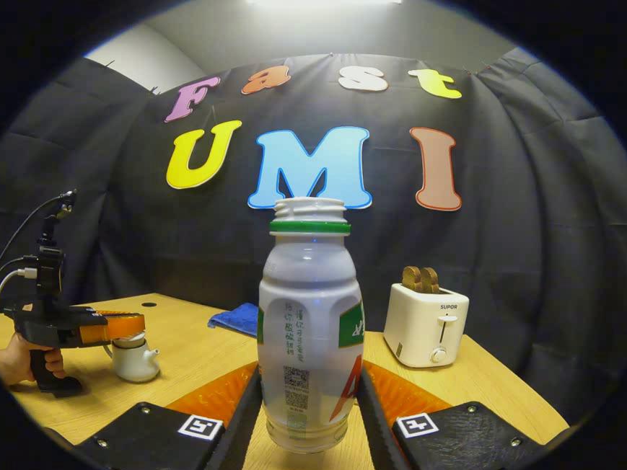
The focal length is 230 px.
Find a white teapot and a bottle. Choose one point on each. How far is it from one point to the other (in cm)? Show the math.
White teapot: pixel (134, 357), depth ≈ 23.9 cm
Bottle: pixel (310, 303), depth ≈ 9.2 cm
Offset in the image plane ≈ 28.7 cm
Depth offset = 23.9 - 9.2 = 14.7 cm
Straight-line distance = sqrt(offset in the image plane^2 + depth offset^2) = sqrt(28.7^2 + 14.7^2) = 32.2 cm
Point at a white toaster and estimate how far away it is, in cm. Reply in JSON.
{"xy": [426, 316], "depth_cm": 36.1}
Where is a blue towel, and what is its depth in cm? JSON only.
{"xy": [239, 319], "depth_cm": 55.3}
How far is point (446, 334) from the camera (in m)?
0.352
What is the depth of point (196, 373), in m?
0.322
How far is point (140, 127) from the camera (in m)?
0.757
